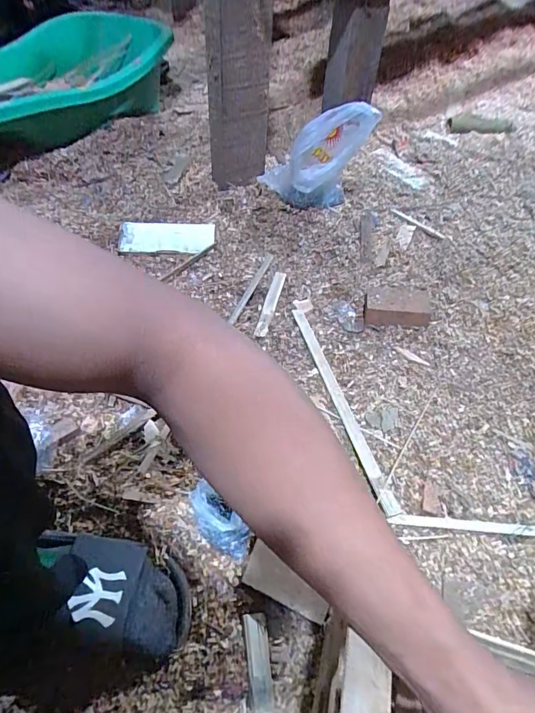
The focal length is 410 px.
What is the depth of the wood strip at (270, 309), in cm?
79.9
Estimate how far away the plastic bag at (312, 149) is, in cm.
89.5
